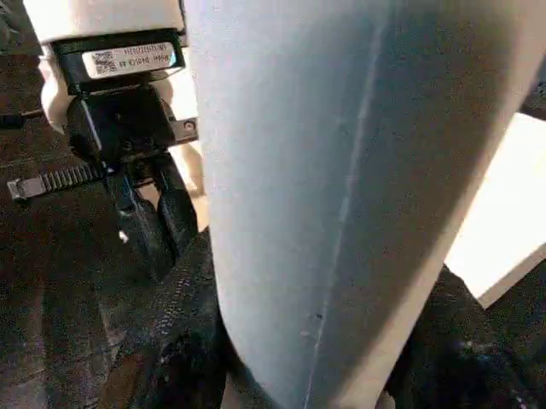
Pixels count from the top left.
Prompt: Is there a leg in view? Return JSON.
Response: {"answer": true}

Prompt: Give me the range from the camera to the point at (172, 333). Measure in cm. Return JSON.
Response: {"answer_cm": 6.6}

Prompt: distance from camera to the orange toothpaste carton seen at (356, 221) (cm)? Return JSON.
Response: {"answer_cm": null}

